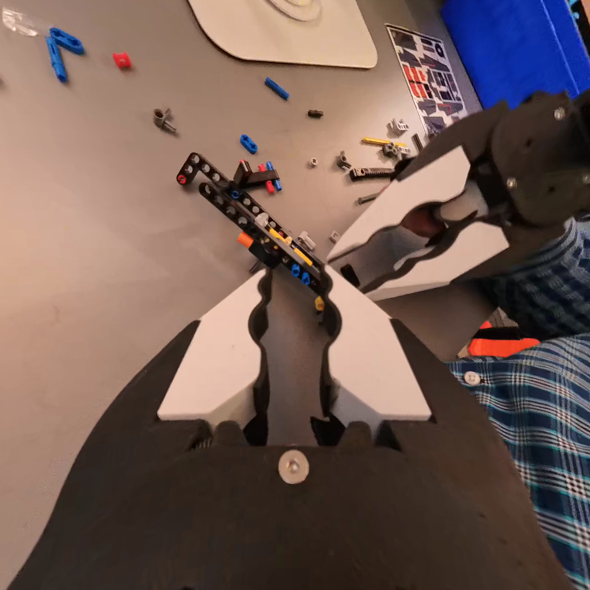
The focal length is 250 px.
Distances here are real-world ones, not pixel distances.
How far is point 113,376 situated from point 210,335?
94mm

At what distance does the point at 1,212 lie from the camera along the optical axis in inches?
5.01

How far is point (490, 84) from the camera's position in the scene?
424mm

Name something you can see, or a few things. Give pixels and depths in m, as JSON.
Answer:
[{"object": "matte grey bench", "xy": [96, 255], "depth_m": 0.143}]

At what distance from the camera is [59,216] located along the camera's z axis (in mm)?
138

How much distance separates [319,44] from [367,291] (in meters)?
0.277

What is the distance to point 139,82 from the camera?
0.170 m

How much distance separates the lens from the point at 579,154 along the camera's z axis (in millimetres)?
142

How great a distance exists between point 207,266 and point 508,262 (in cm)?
19.7

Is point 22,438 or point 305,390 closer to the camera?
point 22,438

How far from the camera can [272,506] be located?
0.144ft

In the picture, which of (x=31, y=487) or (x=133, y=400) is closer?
(x=133, y=400)

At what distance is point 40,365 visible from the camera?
0.125m

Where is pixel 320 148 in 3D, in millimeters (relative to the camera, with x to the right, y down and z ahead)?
(25, -143, 242)

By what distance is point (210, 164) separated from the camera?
0.155 meters

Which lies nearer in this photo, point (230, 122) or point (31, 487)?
point (31, 487)

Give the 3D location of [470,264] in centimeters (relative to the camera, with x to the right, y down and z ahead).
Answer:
(11.2, -1.9, 15.9)

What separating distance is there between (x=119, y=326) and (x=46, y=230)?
6.3 cm
